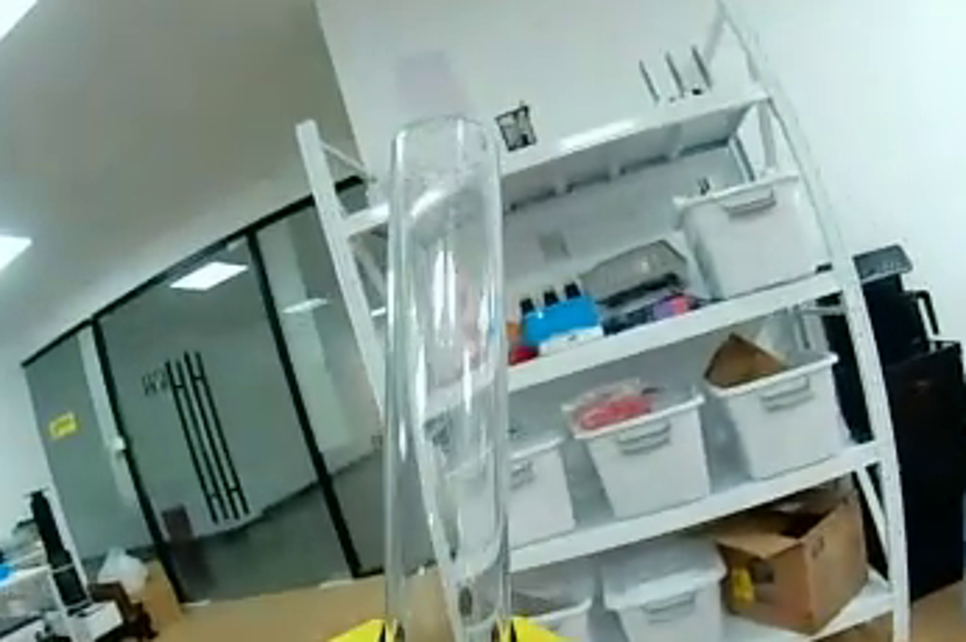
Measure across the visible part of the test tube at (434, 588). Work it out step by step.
Physical span ≈ 1.9 cm
Edge pixels: (390, 589), (507, 588)
Span in the image = sqrt((507 - 390)^2 + (589 - 588)^2) = 117 px
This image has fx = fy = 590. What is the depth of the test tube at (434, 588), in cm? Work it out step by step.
Distance = focal length * physical span / span in the image = 590 * 1.9 / 117 = 9.6 cm
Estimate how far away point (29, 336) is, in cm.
396.1
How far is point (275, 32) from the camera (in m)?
2.04
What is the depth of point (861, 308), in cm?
111.7
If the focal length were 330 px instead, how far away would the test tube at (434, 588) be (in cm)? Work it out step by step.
Distance = focal length * physical span / span in the image = 330 * 1.9 / 117 = 5.4 cm
